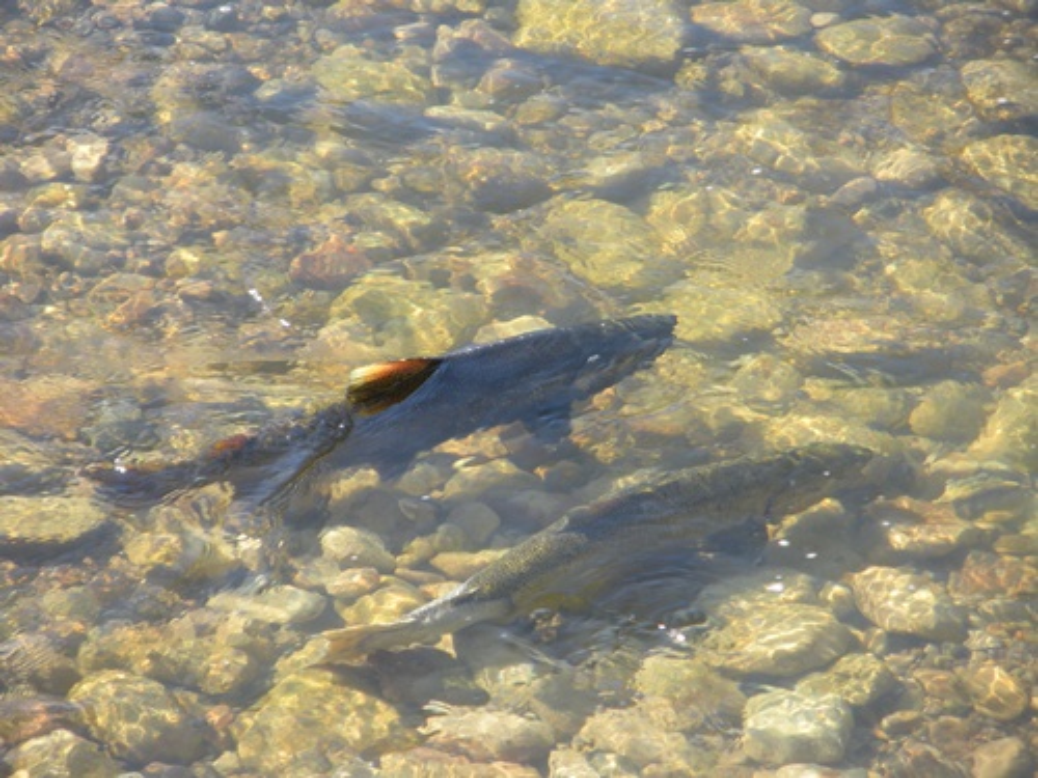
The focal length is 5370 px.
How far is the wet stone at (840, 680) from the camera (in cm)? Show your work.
Edge pixels: (800, 691), (870, 653)
Actual size ~ 9.2 cm
Size in the image = sqrt((870 - 800)**2 + (691 - 653)**2) = 80 px
Depth = focal length * actual size / size in the image = 5370 * 9.2 / 80 = 617.5 cm
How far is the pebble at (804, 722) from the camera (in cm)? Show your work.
Edge pixels: (742, 725), (854, 725)
Actual size ~ 12.6 cm
Size in the image = 854 - 742 = 112 px
Depth = focal length * actual size / size in the image = 5370 * 12.6 / 112 = 604.1 cm
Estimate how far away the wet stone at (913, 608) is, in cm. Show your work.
Edge pixels: (851, 592), (962, 613)
Actual size ~ 13.2 cm
Size in the image = sqrt((962 - 851)**2 + (613 - 592)**2) = 113 px
Depth = focal length * actual size / size in the image = 5370 * 13.2 / 113 = 627.3 cm
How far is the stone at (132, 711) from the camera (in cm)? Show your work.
Edge pixels: (78, 682), (201, 758)
Actual size ~ 16.3 cm
Size in the image = sqrt((201 - 78)**2 + (758 - 682)**2) = 145 px
Depth = focal length * actual size / size in the image = 5370 * 16.3 / 145 = 603.7 cm
